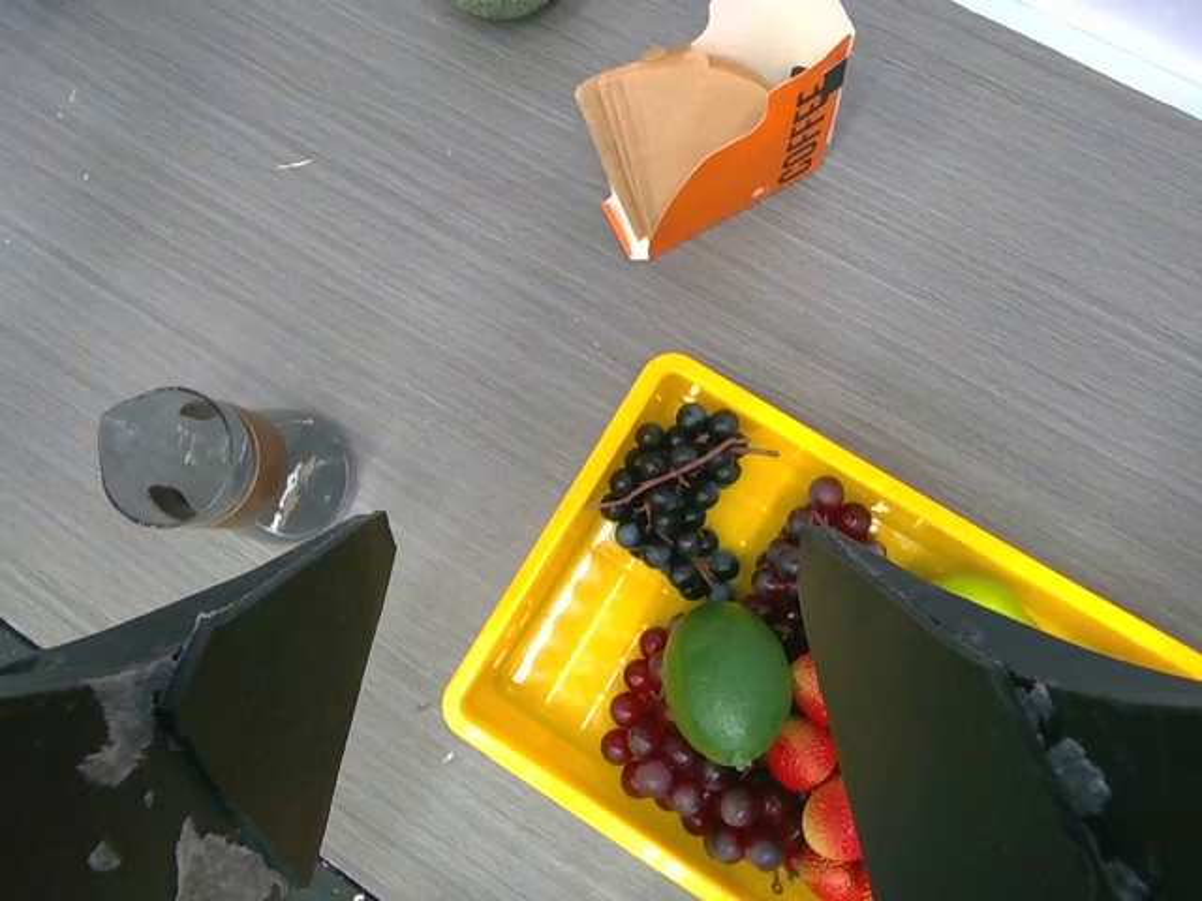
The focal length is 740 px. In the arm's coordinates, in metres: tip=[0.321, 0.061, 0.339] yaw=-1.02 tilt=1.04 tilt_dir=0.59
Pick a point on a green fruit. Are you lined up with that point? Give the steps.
Green fruit: pixel (727, 680)
Where the gripper would land if it went straight down: (635, 559)
Error right in the image ≈ 0.047 m
Error up in the image ≈ -0.058 m
Image right, in the arm's axes = (cos(yaw), sin(yaw)) = (cos(-1.02), sin(-1.02)) = (0.523, -0.852)
Image up, in the arm's axes = (-sin(yaw), cos(yaw)) = (0.852, 0.523)
Move = error right * image right + error up * image up = 0.047 * (0.523, -0.852) + (-0.058) * (0.852, 0.523) = (-0.025, -0.070) m
Goal = tip + move = (0.321, 0.061) + (-0.025, -0.070) = (0.296, -0.009) m
Distance to move = sqrt((-0.025)^2 + (-0.070)^2) = 0.074 m
Lined up (within 0.02 m)? 0.074 >= 0.02, so no
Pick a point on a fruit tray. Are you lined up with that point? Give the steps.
Fruit tray: pixel (536, 684)
Where the gripper would land if it went straight down: (635, 559)
Error right in the image ≈ -0.062 m
Error up in the image ≈ -0.078 m
Image right, in the arm's axes = (cos(yaw), sin(yaw)) = (cos(-1.02), sin(-1.02)) = (0.523, -0.852)
Image up, in the arm's axes = (-sin(yaw), cos(yaw)) = (0.852, 0.523)
Move = error right * image right + error up * image up = -0.062 * (0.523, -0.852) + (-0.078) * (0.852, 0.523) = (-0.099, 0.012) m
Goal = tip + move = (0.321, 0.061) + (-0.099, 0.012) = (0.222, 0.073) m
Distance to move = sqrt((-0.099)^2 + 0.012^2) = 0.100 m
Lined up (within 0.02 m)? 0.100 >= 0.02, so no
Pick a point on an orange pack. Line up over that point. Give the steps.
Orange pack: pixel (703, 126)
Where the gripper would land if it went straight down: (635, 559)
Error right in the image ≈ 0.042 m
Error up in the image ≈ 0.254 m
Image right, in the arm's axes = (cos(yaw), sin(yaw)) = (cos(-1.02), sin(-1.02)) = (0.523, -0.852)
Image up, in the arm's axes = (-sin(yaw), cos(yaw)) = (0.852, 0.523)
Move = error right * image right + error up * image up = 0.042 * (0.523, -0.852) + 0.254 * (0.852, 0.523) = (0.238, 0.097) m
Goal = tip + move = (0.321, 0.061) + (0.238, 0.097) = (0.559, 0.158) m
Distance to move = sqrt(0.238^2 + 0.097^2) = 0.257 m
Already lined up (within 0.02 m)? 0.257 >= 0.02, so no
